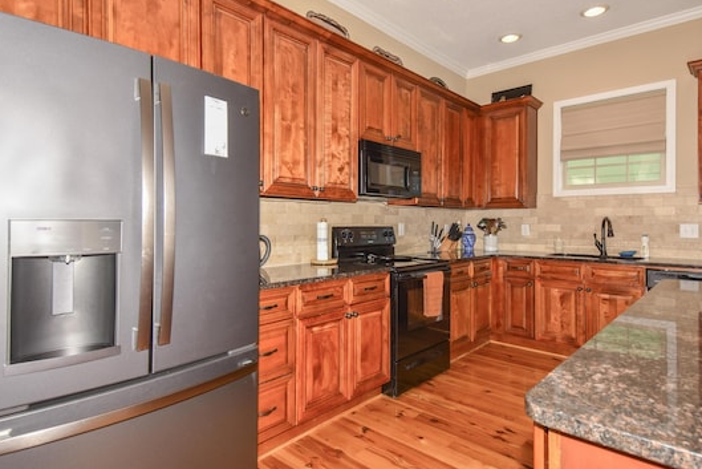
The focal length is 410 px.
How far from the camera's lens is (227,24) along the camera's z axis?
7.20 ft

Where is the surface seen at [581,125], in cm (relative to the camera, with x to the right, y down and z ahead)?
(231, -109, 409)

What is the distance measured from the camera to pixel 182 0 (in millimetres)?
2008

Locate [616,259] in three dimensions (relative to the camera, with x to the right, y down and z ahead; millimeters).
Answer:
(2189, 208, 3382)

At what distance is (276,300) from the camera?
2115 millimetres

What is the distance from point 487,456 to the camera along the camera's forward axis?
2121 mm

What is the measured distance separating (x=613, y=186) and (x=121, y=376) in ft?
14.0

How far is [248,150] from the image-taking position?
1.70 meters

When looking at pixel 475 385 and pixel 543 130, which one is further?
pixel 543 130

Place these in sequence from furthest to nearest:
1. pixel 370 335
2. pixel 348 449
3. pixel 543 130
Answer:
pixel 543 130 → pixel 370 335 → pixel 348 449

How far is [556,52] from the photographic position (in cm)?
415

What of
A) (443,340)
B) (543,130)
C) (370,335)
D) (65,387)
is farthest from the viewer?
(543,130)

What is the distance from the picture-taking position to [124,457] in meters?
1.33

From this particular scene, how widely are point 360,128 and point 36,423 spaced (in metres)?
2.43

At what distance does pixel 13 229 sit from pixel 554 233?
14.1 feet

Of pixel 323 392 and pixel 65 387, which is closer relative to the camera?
pixel 65 387

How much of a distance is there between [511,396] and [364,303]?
4.09 ft

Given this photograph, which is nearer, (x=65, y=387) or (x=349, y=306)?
(x=65, y=387)

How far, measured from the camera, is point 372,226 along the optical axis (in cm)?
346

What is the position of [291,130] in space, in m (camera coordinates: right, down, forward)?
(-0.37, -0.64, 2.53)

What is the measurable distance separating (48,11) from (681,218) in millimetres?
4523

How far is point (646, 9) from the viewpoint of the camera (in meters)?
3.40

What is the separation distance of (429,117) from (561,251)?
74.9 inches
